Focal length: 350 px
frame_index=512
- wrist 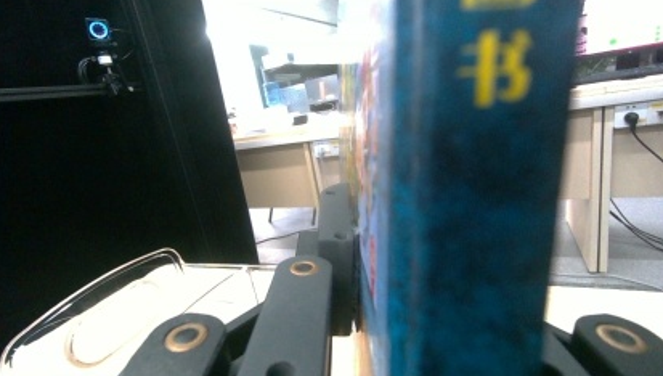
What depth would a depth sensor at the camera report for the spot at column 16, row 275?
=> Roughly 3.5 ft
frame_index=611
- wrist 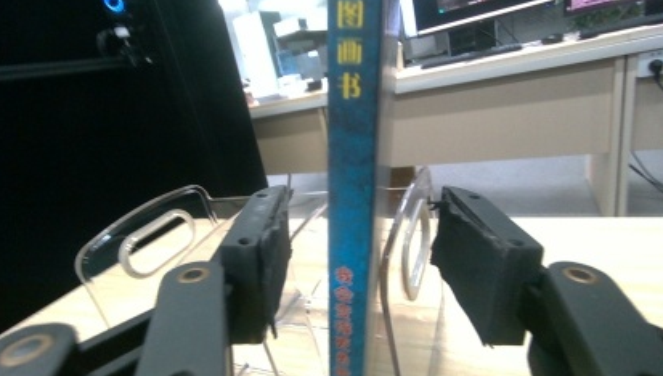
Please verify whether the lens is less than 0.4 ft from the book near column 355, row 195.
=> Yes
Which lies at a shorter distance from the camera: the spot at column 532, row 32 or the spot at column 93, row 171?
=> The spot at column 93, row 171
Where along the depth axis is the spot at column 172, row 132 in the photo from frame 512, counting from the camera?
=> Roughly 4.7 ft
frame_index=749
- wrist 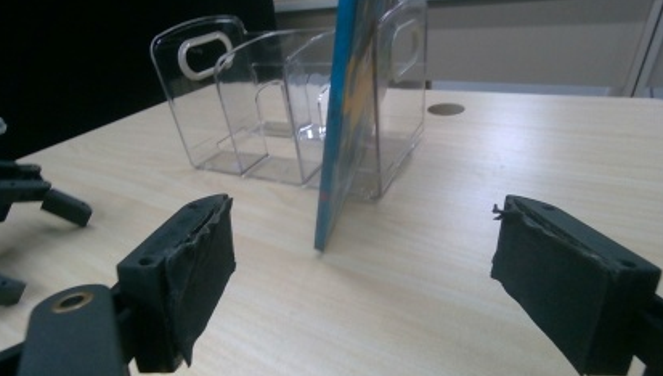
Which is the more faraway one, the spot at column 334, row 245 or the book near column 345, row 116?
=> The spot at column 334, row 245
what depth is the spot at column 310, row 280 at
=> Roughly 0.8 ft
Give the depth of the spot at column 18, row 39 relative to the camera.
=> Roughly 3.5 ft
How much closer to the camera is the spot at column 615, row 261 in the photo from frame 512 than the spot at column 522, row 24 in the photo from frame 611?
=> 3.2 ft
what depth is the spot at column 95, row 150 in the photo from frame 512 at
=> Roughly 4.2 ft
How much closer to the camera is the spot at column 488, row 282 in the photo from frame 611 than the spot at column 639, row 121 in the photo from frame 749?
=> 1.0 ft
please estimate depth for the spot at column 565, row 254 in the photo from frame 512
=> Roughly 5.2 ft
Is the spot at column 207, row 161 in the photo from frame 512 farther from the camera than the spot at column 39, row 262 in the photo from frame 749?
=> Yes
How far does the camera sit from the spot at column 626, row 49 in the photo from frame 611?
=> Roughly 3.8 ft
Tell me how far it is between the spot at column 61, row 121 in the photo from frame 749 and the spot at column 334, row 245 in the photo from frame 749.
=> Roughly 4.4 ft
